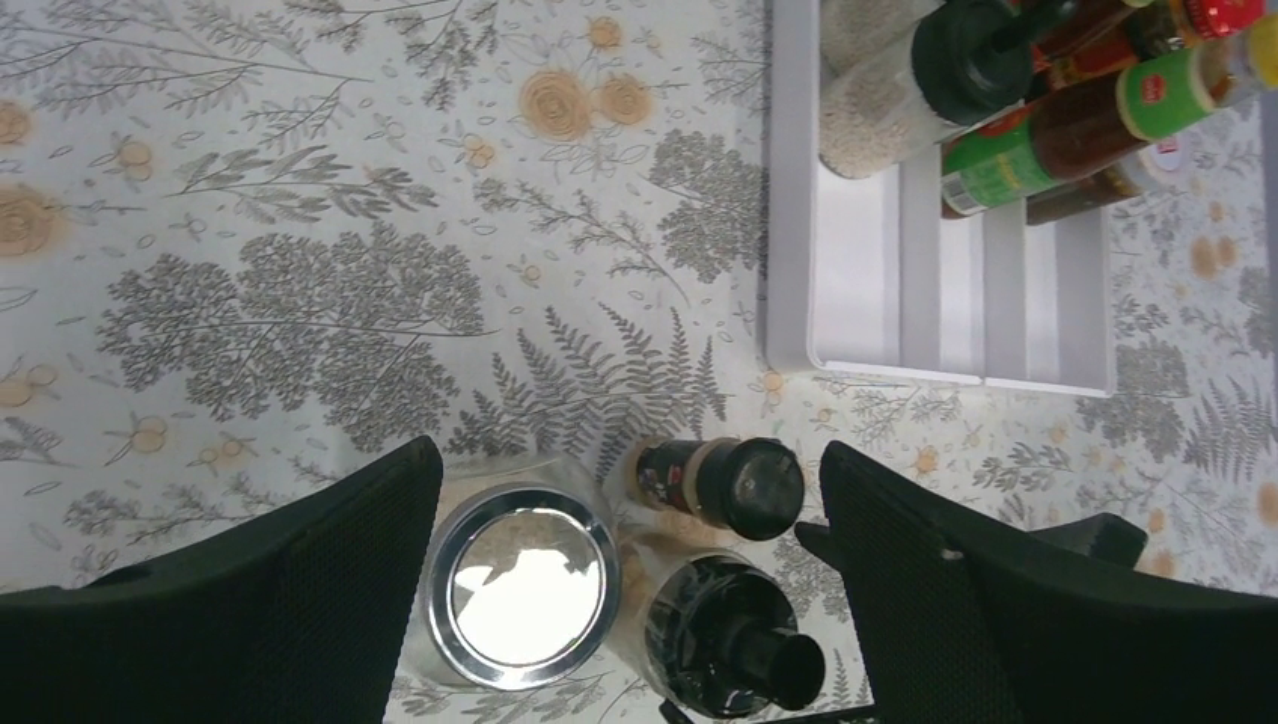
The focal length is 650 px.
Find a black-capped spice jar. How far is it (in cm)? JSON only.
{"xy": [730, 481], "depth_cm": 25.4}
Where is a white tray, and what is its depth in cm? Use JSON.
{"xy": [912, 294], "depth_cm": 42.2}
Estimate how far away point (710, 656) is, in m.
0.235
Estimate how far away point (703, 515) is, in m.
0.272
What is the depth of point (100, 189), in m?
0.265
